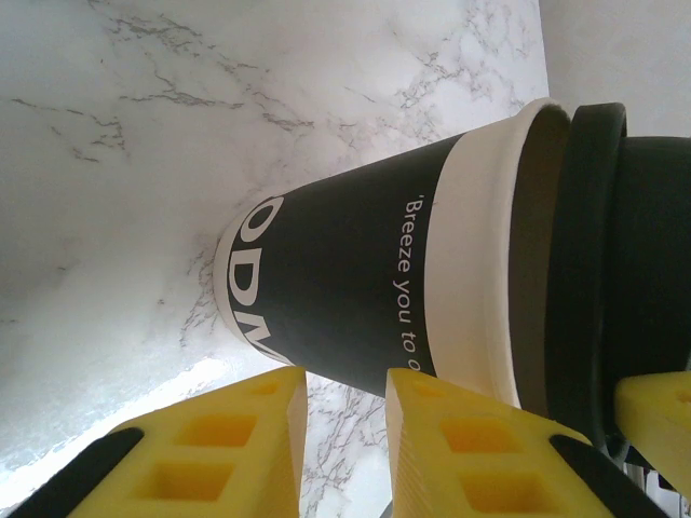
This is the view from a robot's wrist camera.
Using pixel coordinates with the origin at the top-left corner, does the lid near 626,270 have a larger x value than the takeout coffee cup near 346,270?
=> yes
The lid near 626,270 lands on which side, right or left, if the image is flipped top-to-bottom?
=> right
